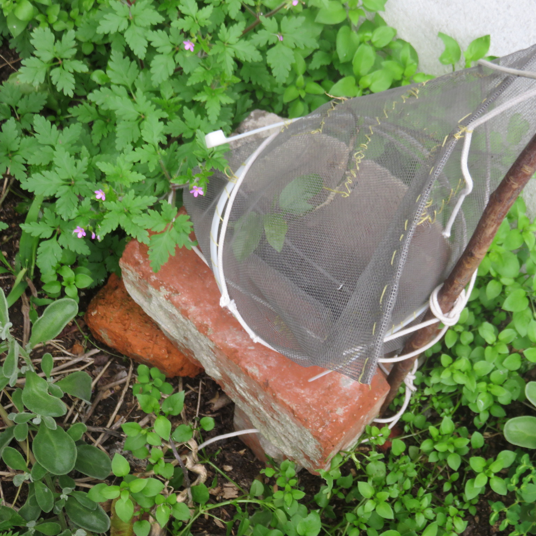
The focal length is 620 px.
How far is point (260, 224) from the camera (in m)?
0.409
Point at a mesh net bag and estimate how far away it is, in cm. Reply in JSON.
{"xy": [362, 210], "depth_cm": 38.3}
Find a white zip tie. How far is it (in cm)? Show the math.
Position in the image: (223, 139)
Endpoints: (206, 141), (299, 118)
Span in the image = √((299 − 206)² + (141 − 118)²) = 96 px
Physical span ≈ 6.7 cm
Depth = focal length × physical span / span in the image = 620 × 6.7 / 96 = 43.3 cm
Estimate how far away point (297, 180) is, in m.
0.398
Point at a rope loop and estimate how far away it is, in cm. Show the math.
Position in the image: (452, 314)
Endpoints: (429, 299), (461, 313)
Span in the image = √((461 − 429)² + (313 − 299)²) = 35 px
Physical span ≈ 2.4 cm
Depth = focal length × physical span / span in the image = 620 × 2.4 / 35 = 42.5 cm
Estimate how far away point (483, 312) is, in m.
0.597
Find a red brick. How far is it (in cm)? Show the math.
Position in the image: (251, 363)
Endpoints: (122, 258), (351, 444)
Span in the image = √((351 − 122)² + (444 − 258)²) = 295 px
Physical span ≈ 22.7 cm
Depth = focal length × physical span / span in the image = 620 × 22.7 / 295 = 47.7 cm
